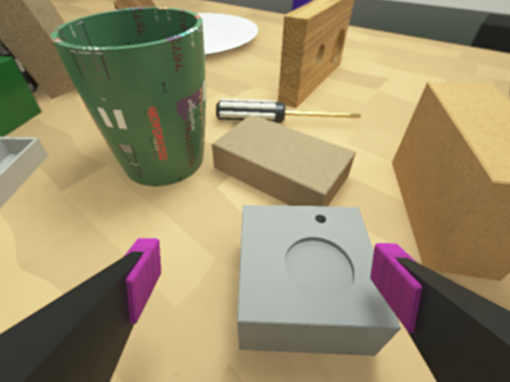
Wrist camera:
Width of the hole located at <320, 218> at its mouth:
0.6 cm
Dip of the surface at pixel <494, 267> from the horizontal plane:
90°
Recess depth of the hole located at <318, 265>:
0.3 cm
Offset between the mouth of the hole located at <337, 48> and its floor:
0.7 cm
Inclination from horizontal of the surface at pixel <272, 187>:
90°
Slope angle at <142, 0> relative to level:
64°
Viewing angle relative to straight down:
44°
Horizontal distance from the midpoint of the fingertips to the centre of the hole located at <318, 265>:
2.7 cm
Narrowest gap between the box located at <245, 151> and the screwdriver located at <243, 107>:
1.9 cm
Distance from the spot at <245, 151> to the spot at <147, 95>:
7.9 cm
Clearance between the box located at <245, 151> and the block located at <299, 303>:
1.7 cm
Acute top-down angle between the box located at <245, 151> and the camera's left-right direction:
35°
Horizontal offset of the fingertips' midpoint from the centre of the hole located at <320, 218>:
4.7 cm
